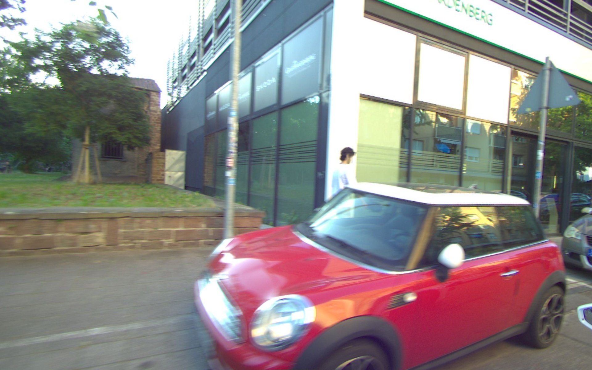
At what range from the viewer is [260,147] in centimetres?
1554

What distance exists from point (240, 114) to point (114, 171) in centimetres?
1211

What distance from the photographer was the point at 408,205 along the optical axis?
2.38 metres

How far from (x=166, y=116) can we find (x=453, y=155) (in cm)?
2567

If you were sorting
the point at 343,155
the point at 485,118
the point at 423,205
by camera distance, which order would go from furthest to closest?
the point at 485,118 > the point at 343,155 > the point at 423,205

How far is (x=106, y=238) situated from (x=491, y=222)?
507 cm

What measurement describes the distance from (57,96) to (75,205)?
382 inches

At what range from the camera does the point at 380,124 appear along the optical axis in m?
23.0

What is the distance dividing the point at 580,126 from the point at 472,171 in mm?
9835

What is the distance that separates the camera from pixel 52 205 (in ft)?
18.1

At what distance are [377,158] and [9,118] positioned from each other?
38.6 metres

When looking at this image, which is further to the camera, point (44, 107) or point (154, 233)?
point (44, 107)

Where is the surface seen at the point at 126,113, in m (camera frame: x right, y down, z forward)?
(-7.06, -2.90, 12.50)

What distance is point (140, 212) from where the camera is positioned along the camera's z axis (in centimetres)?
480

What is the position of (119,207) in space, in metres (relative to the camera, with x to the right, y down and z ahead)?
(-2.98, 0.32, 5.05)

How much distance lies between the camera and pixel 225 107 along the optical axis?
187 inches

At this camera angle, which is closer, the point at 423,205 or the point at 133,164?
the point at 423,205

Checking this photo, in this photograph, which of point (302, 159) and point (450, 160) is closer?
point (450, 160)

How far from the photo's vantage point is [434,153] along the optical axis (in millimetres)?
27921

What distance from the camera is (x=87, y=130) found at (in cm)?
1486

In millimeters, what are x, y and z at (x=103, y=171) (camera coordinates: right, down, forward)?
(-11074, -840, 17226)

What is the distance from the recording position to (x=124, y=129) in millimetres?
12517

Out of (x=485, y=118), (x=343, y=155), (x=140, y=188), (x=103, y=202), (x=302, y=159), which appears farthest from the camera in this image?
(x=302, y=159)
